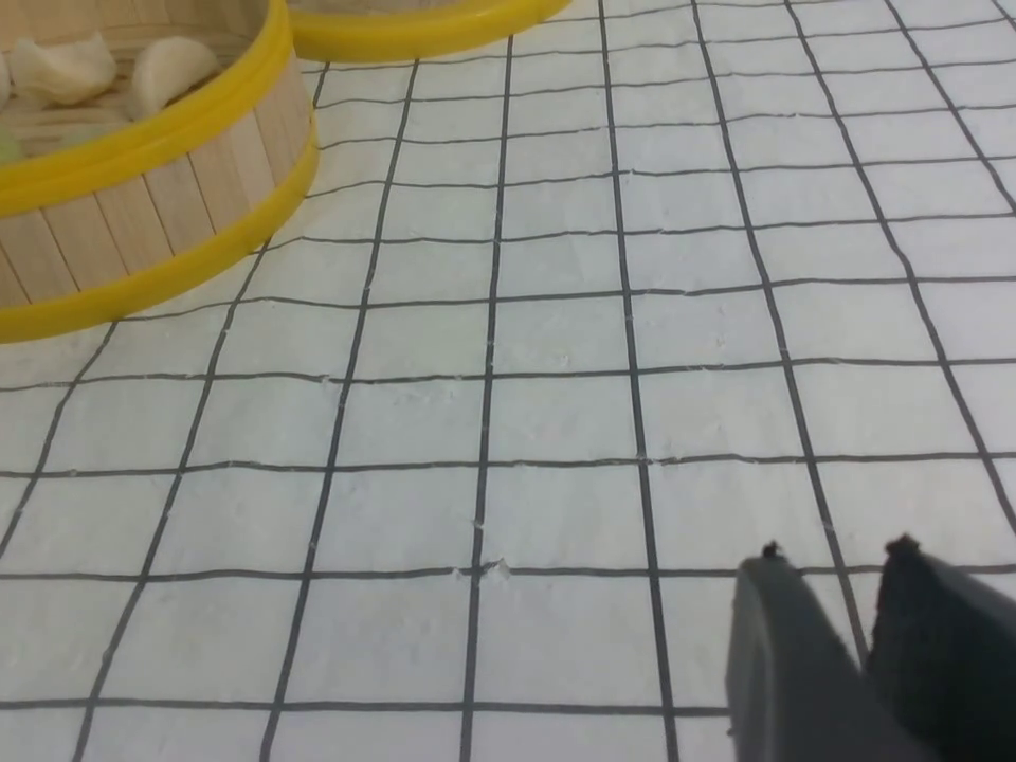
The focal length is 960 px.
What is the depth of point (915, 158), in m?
0.400
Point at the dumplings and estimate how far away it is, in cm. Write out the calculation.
Pixel: (61, 68)
Edge pixels: (61, 43), (65, 104)
Size in the image = √((65 - 61)² + (104 - 43)²) = 61 px
True size ≈ 2.7 cm
Depth = focal length · true size / size in the image = 960 · 2.7 / 61 = 42.5 cm
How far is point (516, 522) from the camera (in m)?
0.283
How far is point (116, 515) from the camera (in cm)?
30.2
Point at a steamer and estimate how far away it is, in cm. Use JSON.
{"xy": [70, 239], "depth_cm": 35.3}
